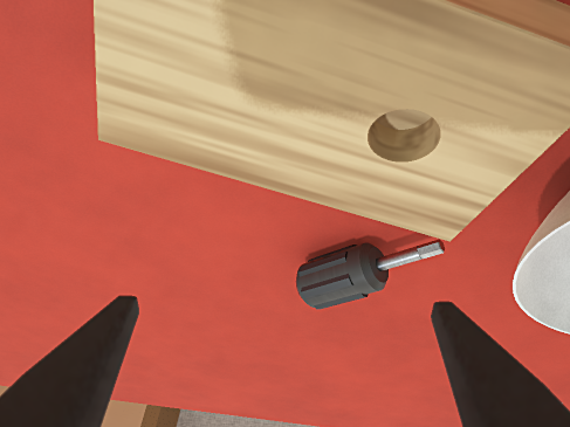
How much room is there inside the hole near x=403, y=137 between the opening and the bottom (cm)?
1.5
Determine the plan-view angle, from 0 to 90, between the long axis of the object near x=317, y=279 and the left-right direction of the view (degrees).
41
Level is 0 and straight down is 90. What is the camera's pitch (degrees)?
37
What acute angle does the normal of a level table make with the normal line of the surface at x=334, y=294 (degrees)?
8
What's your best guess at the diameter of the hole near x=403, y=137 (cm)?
2.2
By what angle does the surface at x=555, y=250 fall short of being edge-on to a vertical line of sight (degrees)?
38
